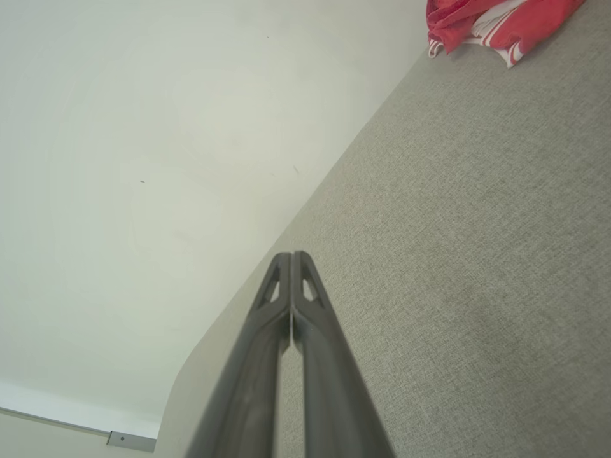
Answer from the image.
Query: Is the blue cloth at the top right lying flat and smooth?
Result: The cloth at the top right is red and white, not blue, and it looks bunched up.
Query: Can you tell how far the spot at (x=97, y=32) is from the camera, in cm? Answer in JSON.
Result: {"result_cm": 50.6}
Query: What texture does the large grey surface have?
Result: Fine, speckled fabric-like weave
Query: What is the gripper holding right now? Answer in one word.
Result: Nothing
Query: Measure how far the spot at (x=69, y=420) and the garment located at (x=494, y=22) are from each other. Report lengths in cm. Answer in JSON.
Result: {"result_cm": 151.1}
